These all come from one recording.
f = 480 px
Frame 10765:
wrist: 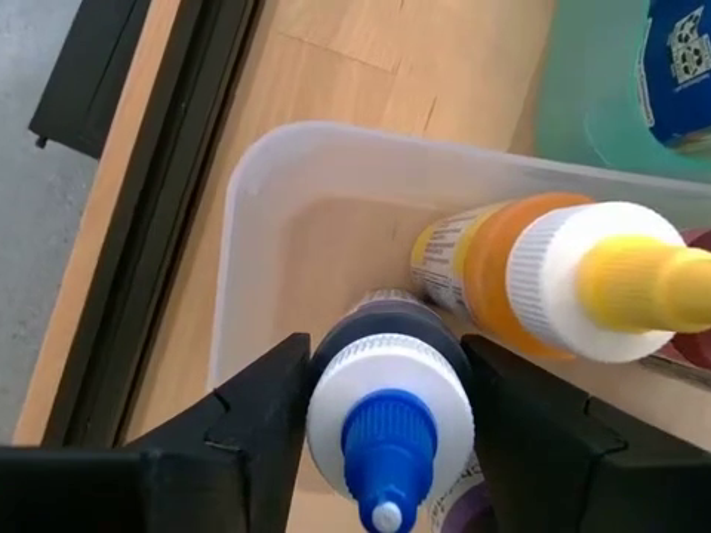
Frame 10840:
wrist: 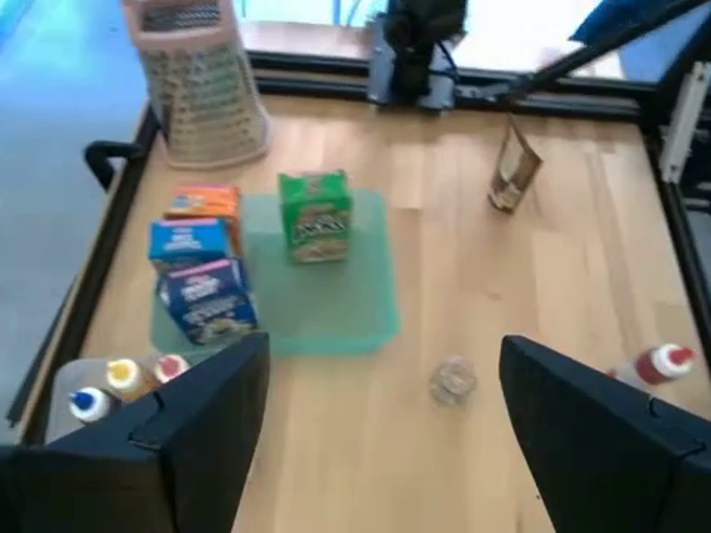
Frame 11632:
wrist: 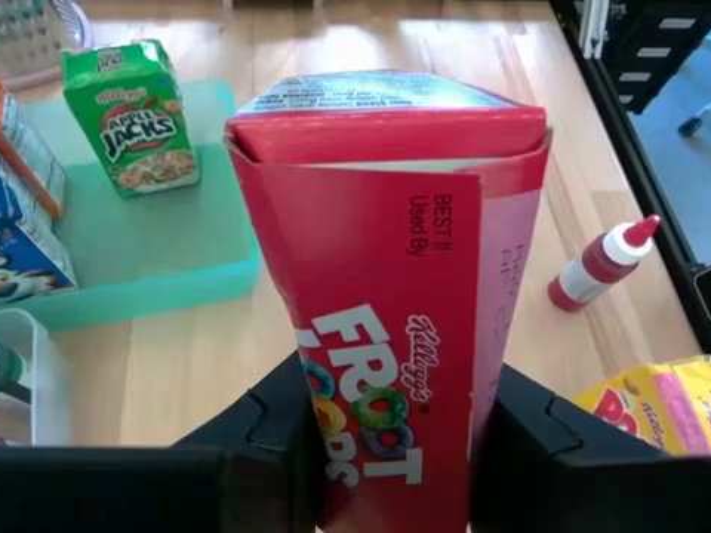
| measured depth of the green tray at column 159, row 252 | 40.5 centimetres |
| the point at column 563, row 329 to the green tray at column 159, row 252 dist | 34.9 centimetres |
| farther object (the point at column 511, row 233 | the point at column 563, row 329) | the point at column 563, row 329 |
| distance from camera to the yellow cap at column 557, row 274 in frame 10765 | 7.9 centimetres |
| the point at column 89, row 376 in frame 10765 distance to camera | 15.0 centimetres |
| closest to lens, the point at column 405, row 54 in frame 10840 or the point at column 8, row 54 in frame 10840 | the point at column 405, row 54 in frame 10840 |
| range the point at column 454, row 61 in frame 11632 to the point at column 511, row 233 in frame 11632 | 54.7 centimetres |
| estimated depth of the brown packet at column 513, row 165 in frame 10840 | 58.7 centimetres |
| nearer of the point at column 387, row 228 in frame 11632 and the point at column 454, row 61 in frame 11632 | the point at column 387, row 228 in frame 11632 |
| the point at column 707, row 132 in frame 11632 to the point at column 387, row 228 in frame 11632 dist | 213.9 centimetres |
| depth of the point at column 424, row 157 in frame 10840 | 68.6 centimetres |
